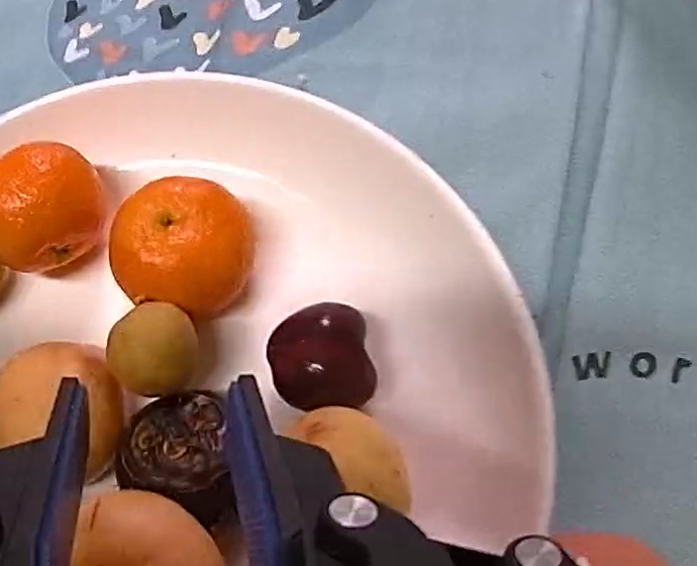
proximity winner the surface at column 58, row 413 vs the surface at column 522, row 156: the surface at column 58, row 413
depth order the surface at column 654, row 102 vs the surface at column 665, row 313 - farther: the surface at column 654, row 102
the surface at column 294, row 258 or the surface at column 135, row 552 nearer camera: the surface at column 135, row 552
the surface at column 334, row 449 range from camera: 5.7 inches
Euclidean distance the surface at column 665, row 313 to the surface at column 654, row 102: 3.4 inches
